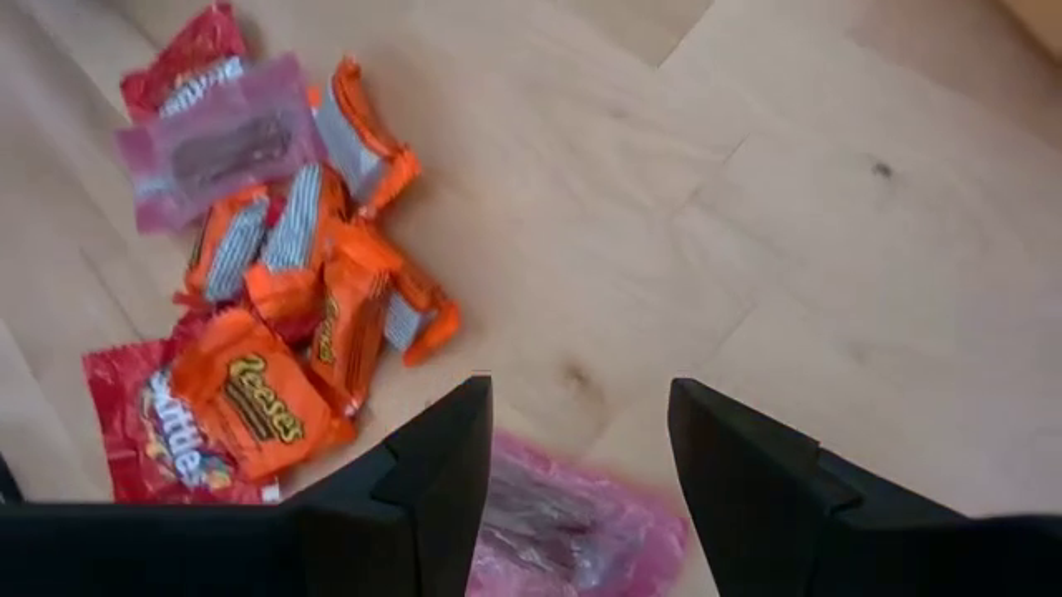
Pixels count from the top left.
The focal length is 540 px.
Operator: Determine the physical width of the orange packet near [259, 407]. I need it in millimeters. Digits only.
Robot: 50
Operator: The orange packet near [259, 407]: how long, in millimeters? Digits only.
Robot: 71
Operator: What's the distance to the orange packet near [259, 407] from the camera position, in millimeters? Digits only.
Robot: 234
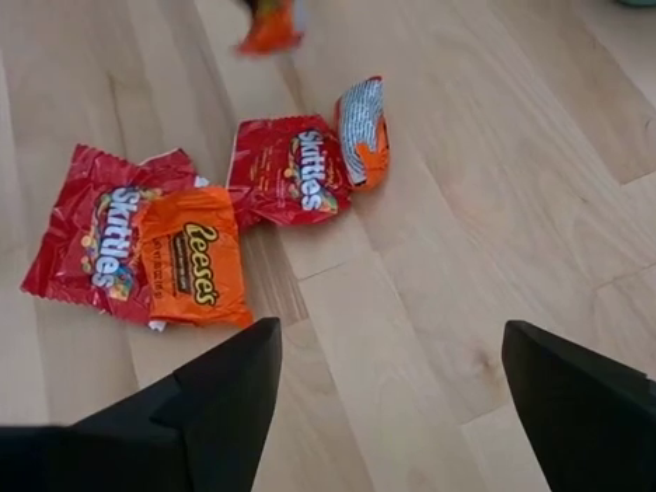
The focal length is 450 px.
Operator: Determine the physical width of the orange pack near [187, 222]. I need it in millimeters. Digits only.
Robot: 47
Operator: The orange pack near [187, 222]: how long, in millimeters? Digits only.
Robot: 69
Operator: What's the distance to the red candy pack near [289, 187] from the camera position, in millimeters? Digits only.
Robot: 245
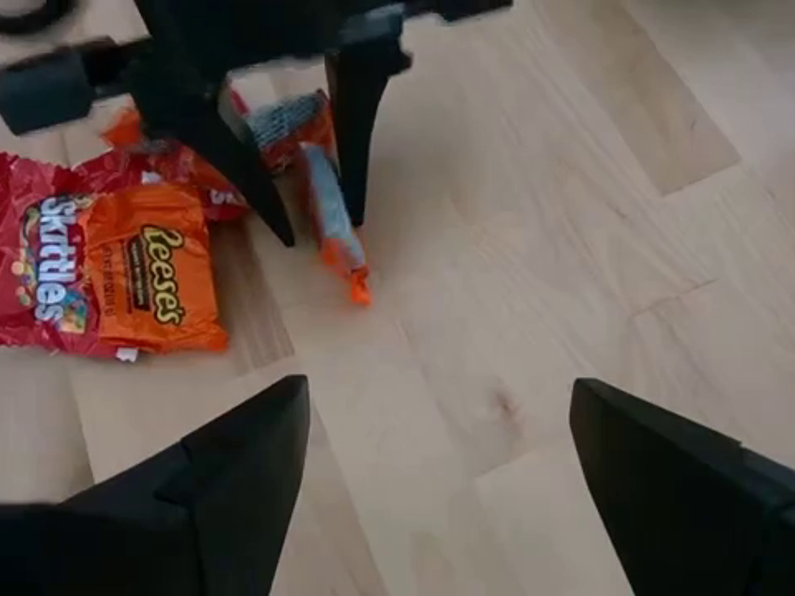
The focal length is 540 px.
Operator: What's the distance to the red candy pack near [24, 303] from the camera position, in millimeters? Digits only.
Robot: 217
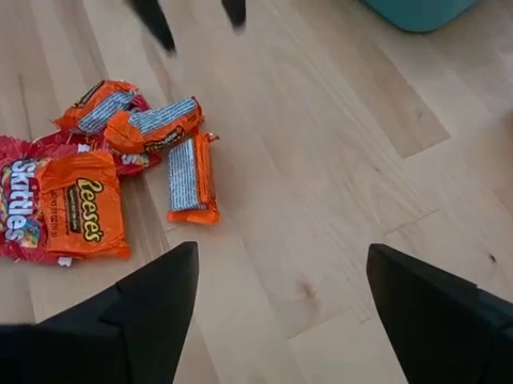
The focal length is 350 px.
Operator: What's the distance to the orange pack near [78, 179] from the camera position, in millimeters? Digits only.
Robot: 228
